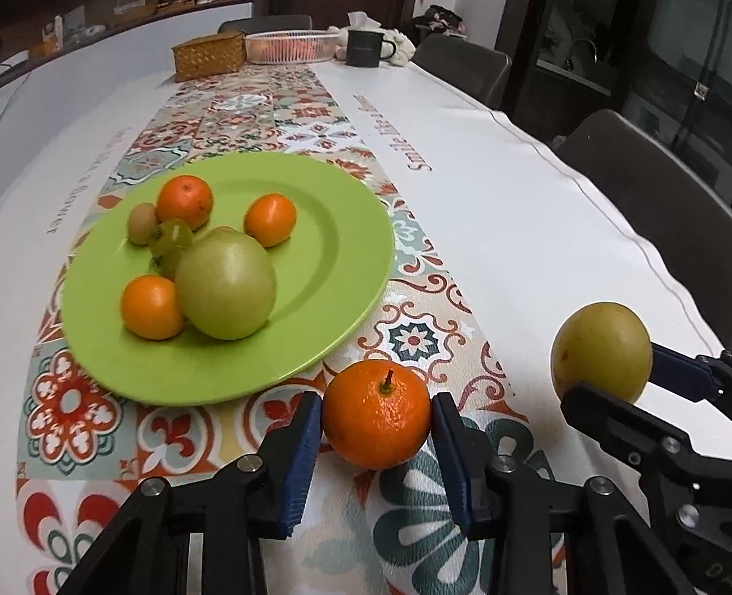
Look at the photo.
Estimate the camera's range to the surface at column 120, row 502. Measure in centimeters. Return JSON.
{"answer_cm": 10.1}

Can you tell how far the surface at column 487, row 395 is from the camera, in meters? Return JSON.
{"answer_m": 0.159}

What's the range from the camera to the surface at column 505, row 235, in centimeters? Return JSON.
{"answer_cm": 25.3}

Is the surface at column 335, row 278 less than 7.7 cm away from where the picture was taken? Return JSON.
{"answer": false}

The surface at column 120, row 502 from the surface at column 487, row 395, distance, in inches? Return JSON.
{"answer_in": 7.5}

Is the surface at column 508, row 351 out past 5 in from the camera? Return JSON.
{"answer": true}

